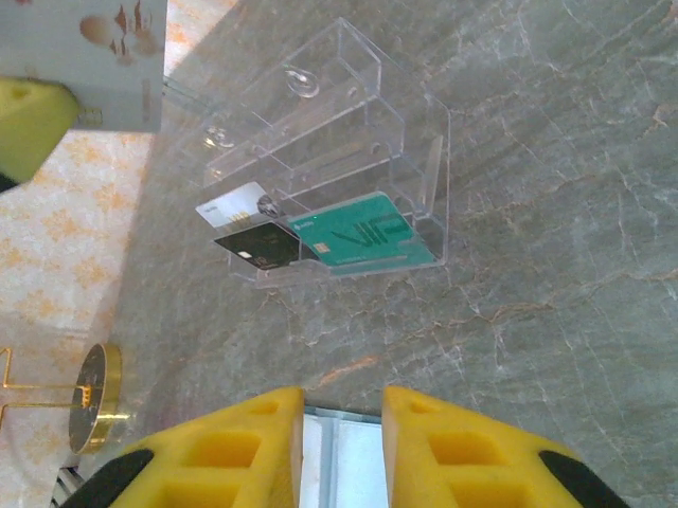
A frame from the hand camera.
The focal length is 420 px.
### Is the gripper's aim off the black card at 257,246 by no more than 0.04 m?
no

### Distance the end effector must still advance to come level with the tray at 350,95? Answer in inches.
6.7 in

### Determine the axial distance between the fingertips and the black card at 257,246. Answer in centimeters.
22.7 cm

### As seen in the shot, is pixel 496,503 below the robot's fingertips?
yes

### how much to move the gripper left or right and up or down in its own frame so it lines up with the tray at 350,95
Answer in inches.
0.1 in to the right; 2.0 in up

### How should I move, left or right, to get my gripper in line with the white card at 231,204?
left

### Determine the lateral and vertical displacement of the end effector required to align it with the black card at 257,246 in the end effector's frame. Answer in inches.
2.7 in to the left; 2.7 in down

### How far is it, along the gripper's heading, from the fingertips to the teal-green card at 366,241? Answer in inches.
6.4 in

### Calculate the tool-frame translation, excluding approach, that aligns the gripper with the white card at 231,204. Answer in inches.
3.3 in to the left; 1.3 in down

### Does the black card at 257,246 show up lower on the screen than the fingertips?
no

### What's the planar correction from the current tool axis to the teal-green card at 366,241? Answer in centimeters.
1.3 cm to the right; 3.4 cm down

